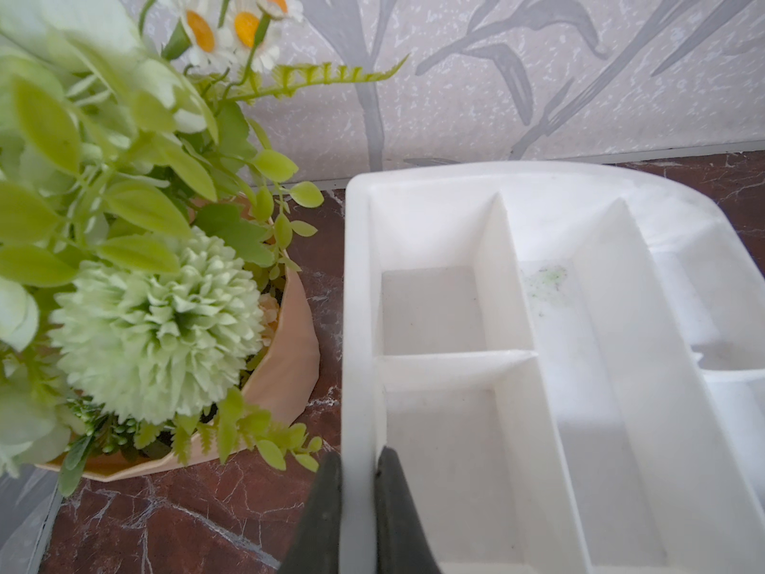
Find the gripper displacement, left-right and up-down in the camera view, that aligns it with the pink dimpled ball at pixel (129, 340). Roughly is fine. pink dimpled ball not visible
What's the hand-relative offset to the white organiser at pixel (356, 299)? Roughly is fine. left by 0 centimetres, up by 4 centimetres and forward by 3 centimetres
